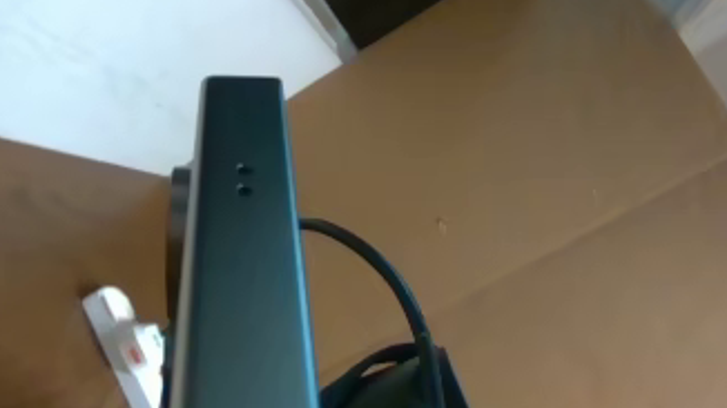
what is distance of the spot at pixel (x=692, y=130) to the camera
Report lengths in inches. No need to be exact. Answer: 42 in
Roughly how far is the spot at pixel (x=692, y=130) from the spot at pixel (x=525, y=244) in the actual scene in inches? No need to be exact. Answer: 11 in
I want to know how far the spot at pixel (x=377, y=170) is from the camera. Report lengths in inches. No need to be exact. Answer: 46 in
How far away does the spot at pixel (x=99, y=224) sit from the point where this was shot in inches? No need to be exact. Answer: 36 in
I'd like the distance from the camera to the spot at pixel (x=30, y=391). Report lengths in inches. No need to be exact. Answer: 24 in
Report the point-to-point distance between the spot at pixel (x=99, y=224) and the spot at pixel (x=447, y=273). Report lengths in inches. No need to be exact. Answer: 21 in
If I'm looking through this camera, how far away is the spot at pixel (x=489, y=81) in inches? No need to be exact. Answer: 45 in
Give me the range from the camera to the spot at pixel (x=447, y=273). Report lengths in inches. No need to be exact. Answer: 45 in
